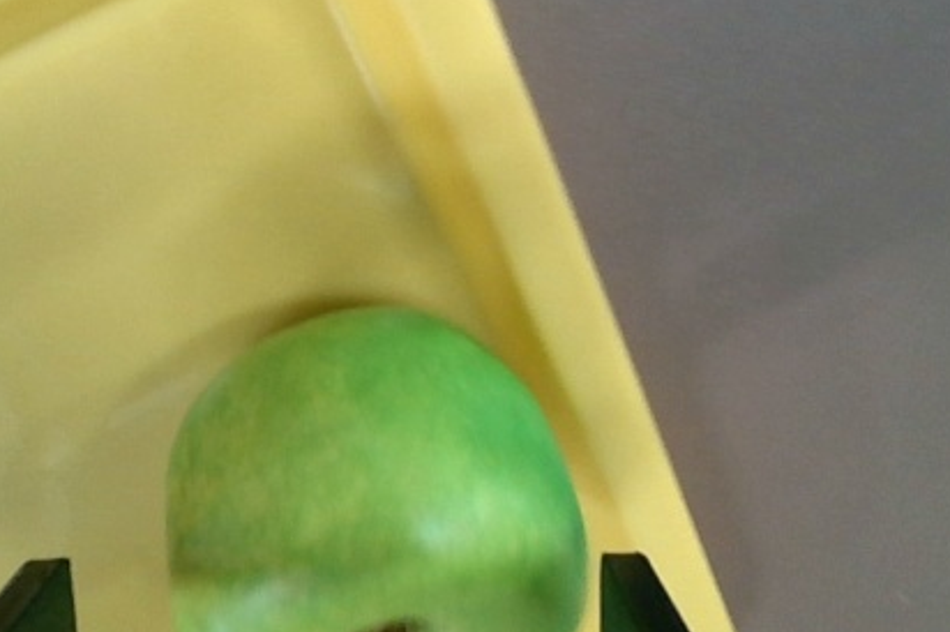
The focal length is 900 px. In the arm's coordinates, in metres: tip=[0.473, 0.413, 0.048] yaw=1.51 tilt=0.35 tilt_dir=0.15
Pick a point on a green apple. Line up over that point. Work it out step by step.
Green apple: pixel (372, 527)
Going straight down, the gripper lands at: (338, 573)
Offset right in the picture ≈ 0.006 m
Offset up in the picture ≈ 0.021 m
Picture right, in the arm's axes = (cos(yaw), sin(yaw)) = (cos(1.51), sin(1.51)) = (0.061, 0.998)
Picture up, in the arm's axes = (-sin(yaw), cos(yaw)) = (-0.998, 0.061)
Move = offset right × picture right + offset up × picture up = 0.006 × (0.061, 0.998) + 0.021 × (-0.998, 0.061) = (-0.021, 0.007) m
New position = tip + move = (0.473, 0.413) + (-0.021, 0.007) = (0.452, 0.420) m
Distance to move = √((-0.021)² + 0.007²) = 0.022 m
Lined up before moving (within 0.02 m)? 0.022 ≥ 0.02, so no
